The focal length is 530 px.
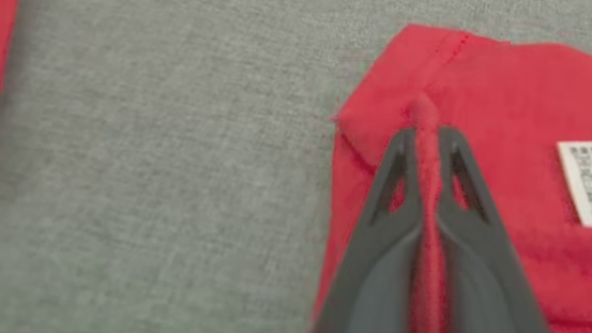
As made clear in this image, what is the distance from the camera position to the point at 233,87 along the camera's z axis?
14.8 cm

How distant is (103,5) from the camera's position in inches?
6.71

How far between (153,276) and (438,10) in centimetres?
11.5

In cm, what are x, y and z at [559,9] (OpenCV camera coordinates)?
(9.3, -5.6, 16.9)

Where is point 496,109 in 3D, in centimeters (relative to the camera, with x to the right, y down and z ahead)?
(5.1, -1.4, 12.8)

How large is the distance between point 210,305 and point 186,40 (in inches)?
3.14

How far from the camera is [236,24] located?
0.537ft

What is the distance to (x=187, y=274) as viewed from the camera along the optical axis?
0.118m

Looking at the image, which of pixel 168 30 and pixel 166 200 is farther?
pixel 168 30

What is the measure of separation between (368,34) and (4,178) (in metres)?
0.097

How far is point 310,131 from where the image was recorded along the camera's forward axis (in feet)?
0.452

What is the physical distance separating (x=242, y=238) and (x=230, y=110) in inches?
1.45

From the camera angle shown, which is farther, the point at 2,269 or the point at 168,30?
the point at 168,30

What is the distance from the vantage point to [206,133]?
0.139m

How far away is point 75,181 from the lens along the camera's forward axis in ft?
0.436

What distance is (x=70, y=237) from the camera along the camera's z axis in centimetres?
12.5

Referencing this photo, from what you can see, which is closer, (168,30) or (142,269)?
(142,269)

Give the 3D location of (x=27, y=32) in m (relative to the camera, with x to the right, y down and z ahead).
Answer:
(-0.073, -0.038, 0.164)

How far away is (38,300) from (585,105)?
13.2 centimetres

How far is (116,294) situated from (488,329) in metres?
0.078

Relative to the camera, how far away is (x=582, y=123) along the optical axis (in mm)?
125
